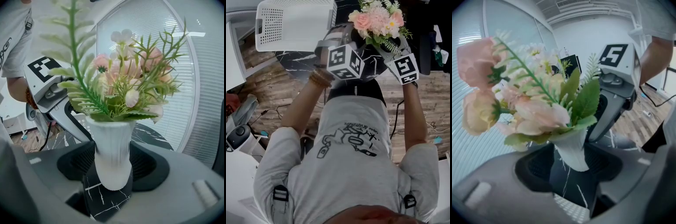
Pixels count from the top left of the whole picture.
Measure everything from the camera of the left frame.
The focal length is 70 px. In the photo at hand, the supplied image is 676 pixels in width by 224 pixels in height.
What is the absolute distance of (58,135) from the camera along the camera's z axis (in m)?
0.42

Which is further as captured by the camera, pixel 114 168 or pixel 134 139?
pixel 134 139

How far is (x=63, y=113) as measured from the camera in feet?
0.35

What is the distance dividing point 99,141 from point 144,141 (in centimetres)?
36.7

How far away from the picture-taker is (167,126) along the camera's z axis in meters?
0.44

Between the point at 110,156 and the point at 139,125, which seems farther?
the point at 139,125

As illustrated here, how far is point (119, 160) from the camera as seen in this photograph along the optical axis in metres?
0.09

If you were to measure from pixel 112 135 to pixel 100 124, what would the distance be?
2.1cm

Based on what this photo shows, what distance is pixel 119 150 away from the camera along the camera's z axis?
0.09 metres

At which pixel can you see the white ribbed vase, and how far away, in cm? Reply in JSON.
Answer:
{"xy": [112, 152], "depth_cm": 8.8}

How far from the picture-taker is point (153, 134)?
0.40 metres

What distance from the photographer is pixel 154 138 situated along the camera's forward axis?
1.170 feet

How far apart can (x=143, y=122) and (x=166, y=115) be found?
0.22 m

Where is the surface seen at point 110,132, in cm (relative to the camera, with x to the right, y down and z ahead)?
(-0.2, 2.5, 7.9)

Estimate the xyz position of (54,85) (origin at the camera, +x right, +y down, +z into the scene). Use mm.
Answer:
(-113, -52, 101)

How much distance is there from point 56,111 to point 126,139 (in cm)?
12.9

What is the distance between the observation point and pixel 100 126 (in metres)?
0.08

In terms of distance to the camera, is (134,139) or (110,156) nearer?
(110,156)
